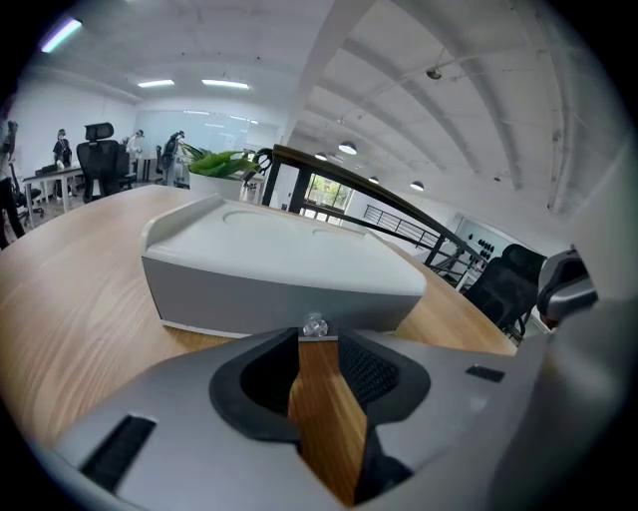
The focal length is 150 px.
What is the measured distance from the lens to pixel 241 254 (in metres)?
0.097

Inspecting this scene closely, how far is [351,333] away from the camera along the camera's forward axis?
8.7 centimetres

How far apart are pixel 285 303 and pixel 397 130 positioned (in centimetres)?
573.5

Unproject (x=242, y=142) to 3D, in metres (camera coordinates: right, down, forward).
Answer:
(-2.468, -3.705, 3.902)

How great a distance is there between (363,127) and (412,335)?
592.1 cm

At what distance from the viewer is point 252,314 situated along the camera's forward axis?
103 mm

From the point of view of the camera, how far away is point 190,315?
0.297ft

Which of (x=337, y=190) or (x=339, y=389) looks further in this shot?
(x=337, y=190)

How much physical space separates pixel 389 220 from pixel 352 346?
6.958 m

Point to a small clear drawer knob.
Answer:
(315, 324)

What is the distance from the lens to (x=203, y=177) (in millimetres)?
196

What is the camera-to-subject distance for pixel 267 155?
91.0 centimetres

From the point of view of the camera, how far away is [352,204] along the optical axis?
626.8 centimetres

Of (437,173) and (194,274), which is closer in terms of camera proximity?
(194,274)

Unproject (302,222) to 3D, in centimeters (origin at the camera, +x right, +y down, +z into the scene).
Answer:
(-2.3, -4.9, 21.2)

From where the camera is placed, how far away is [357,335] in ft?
0.271

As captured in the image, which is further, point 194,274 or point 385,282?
point 385,282

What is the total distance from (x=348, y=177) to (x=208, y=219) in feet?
2.508
